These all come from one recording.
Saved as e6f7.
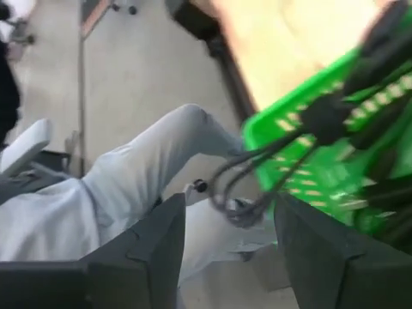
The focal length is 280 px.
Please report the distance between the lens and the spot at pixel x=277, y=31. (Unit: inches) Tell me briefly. Depth: 9.2 inches.
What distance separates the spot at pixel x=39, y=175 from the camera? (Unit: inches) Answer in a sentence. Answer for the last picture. That's 31.4 inches.
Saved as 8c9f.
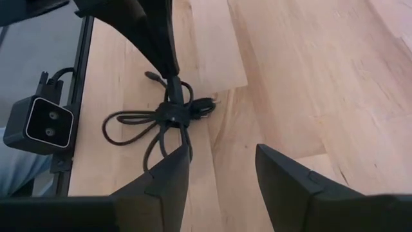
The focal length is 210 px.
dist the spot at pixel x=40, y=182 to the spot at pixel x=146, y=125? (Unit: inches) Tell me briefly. Close to 5.2 inches.
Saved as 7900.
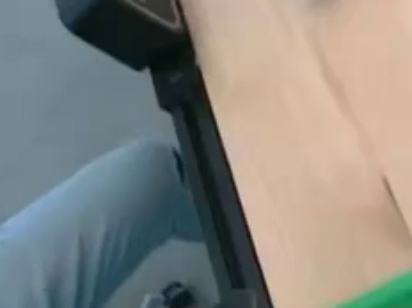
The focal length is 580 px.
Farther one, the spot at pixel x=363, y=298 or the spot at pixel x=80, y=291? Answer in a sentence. The spot at pixel x=80, y=291 is the farther one.
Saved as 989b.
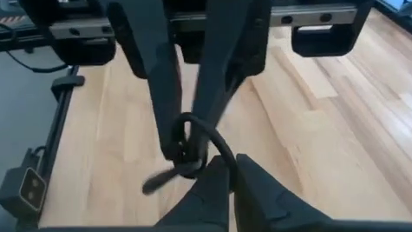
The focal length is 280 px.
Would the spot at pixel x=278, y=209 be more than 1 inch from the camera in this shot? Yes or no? Yes.
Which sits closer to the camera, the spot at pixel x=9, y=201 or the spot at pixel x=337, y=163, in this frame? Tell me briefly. The spot at pixel x=9, y=201, I think.
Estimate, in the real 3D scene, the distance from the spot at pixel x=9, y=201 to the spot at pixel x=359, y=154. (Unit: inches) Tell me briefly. roughly 17.7 inches
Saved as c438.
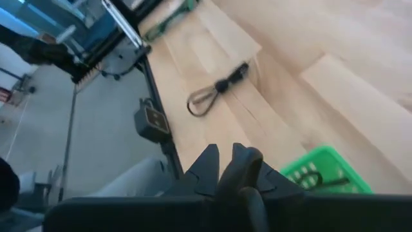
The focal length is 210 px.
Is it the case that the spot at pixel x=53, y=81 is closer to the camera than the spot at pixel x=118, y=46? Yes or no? No.
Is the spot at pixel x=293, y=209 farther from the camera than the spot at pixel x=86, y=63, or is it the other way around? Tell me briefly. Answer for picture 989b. Farther: the spot at pixel x=86, y=63
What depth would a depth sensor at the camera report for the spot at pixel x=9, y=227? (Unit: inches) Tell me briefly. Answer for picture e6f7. 22.7 inches.
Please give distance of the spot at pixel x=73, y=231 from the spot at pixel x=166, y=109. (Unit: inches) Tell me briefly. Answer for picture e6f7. Straight line: 44.2 inches.
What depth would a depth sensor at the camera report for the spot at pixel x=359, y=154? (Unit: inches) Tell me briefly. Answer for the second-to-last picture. Looks like 15.6 inches.
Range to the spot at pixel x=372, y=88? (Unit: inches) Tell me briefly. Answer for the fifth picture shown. Roughly 8.3 inches from the viewpoint.
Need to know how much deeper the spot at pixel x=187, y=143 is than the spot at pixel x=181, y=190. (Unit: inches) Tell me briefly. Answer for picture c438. Looks like 10.1 inches.
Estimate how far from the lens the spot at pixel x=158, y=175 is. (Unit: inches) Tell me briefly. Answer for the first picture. Close to 29.0 inches.
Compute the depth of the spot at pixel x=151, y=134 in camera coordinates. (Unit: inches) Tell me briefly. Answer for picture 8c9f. 8.3 inches from the camera.
